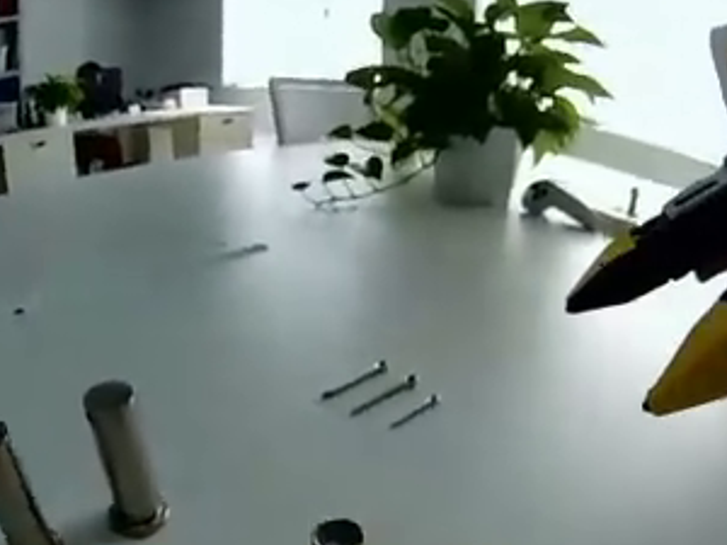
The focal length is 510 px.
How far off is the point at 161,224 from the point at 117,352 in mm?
313

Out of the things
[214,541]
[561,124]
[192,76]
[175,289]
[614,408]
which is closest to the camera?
[214,541]

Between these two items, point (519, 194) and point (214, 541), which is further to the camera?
point (519, 194)

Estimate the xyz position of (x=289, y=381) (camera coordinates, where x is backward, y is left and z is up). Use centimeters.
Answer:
(-29.4, 4.3, -6.4)

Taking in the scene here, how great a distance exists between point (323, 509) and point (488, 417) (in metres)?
0.118

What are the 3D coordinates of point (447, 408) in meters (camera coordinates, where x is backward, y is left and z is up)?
(-0.283, -0.049, -0.076)

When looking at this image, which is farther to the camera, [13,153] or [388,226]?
[13,153]

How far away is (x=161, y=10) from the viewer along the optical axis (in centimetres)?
465.2

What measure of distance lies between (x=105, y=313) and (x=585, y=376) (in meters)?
0.355

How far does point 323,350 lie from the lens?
334 mm

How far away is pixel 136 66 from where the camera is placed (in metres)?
4.994

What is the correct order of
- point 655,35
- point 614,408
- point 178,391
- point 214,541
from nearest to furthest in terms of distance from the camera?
point 214,541, point 178,391, point 614,408, point 655,35

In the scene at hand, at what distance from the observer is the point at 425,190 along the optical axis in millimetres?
876

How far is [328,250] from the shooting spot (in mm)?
524

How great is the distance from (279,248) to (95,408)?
37.3 cm

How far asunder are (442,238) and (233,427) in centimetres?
40.3

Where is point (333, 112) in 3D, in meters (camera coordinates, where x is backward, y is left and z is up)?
(-1.727, 0.091, 0.558)

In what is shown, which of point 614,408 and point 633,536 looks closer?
point 633,536

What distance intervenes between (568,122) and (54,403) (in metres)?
0.783

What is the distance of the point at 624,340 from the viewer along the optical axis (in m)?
0.393

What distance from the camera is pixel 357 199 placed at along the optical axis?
2.464ft

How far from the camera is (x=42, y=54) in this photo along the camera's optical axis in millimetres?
4133

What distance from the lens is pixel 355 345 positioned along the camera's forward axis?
13.51 inches
